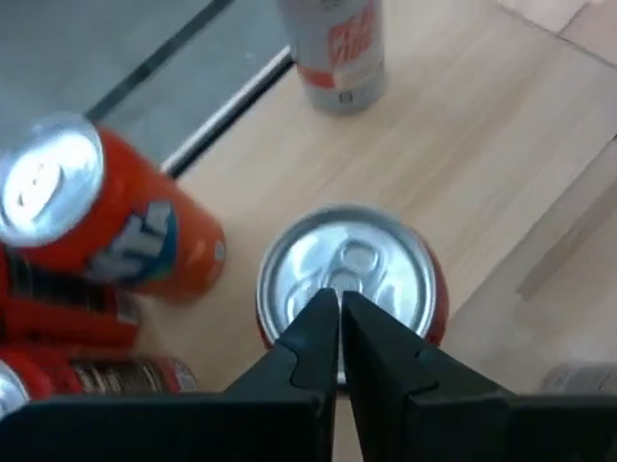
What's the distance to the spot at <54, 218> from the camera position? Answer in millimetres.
155

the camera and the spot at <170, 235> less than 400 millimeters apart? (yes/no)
yes

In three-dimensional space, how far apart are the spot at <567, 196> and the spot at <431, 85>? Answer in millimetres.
120

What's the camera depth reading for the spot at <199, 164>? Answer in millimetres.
293

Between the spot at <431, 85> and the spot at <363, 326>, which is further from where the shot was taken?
spot at <431, 85>

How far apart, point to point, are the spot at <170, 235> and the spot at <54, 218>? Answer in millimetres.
51

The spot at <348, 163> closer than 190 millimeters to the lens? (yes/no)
no

